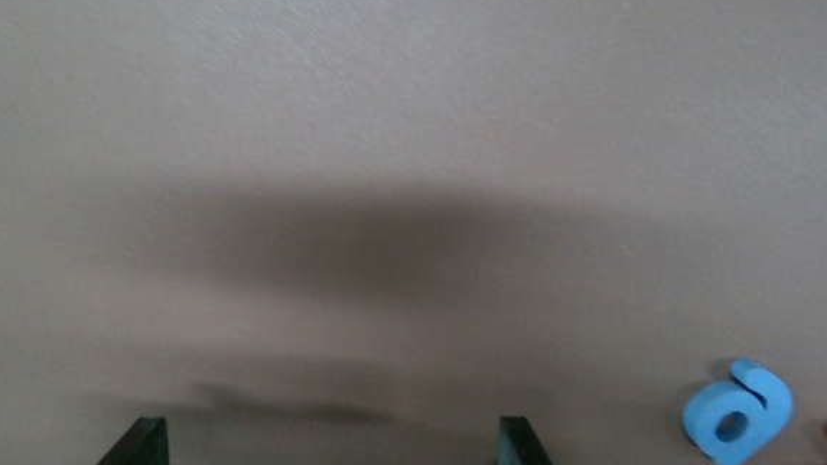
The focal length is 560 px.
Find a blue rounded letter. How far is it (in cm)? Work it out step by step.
Pixel: (735, 410)
Endpoints: (697, 447), (779, 378)
Size in the image = √((779 − 697)² + (447 − 378)²) = 107 px
Physical size ≈ 3.4 cm
Distance from the camera = focal length × physical size / size in the image = 560 × 3.4 / 107 = 17.8 cm
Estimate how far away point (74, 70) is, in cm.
16.4
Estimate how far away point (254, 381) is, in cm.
18.1
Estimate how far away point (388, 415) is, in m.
0.184
